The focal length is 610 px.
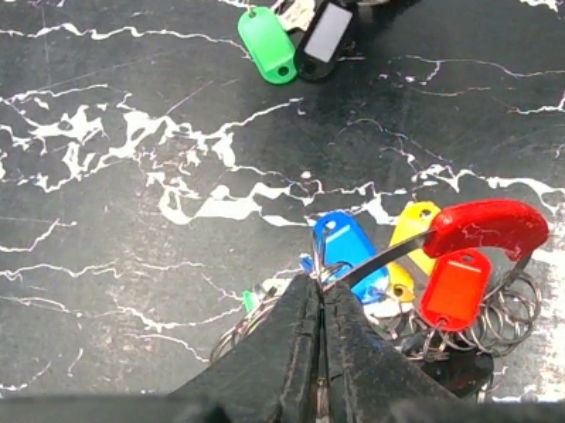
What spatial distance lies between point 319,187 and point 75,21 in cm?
18.3

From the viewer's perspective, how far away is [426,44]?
314 millimetres

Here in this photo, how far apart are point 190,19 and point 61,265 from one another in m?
0.152

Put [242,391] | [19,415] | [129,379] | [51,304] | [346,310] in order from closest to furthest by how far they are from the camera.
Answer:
[19,415] → [242,391] → [346,310] → [129,379] → [51,304]

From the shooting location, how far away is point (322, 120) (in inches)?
12.20

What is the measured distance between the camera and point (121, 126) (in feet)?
1.092

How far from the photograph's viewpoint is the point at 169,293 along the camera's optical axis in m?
0.293

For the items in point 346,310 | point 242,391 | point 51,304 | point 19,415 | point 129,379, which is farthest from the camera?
point 51,304

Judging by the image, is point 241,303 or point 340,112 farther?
point 340,112

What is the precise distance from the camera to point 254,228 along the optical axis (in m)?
0.297

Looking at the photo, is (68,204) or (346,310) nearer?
(346,310)

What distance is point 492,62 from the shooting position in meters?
0.303

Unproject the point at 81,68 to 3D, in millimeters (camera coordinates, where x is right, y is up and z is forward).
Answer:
(-112, 80, 352)

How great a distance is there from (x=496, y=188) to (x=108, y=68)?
21.9 centimetres

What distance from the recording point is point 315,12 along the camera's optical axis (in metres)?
0.319

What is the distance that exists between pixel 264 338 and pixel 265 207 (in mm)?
201

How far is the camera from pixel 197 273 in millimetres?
294

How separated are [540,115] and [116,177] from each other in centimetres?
21.4

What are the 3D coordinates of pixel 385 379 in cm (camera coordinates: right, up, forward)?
(1.4, -2.2, 8.0)

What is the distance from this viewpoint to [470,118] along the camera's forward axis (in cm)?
29.4

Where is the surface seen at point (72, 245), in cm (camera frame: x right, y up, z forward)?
(-10.3, -1.7, 31.3)

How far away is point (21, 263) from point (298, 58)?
17.4 centimetres

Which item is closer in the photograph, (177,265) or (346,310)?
(346,310)
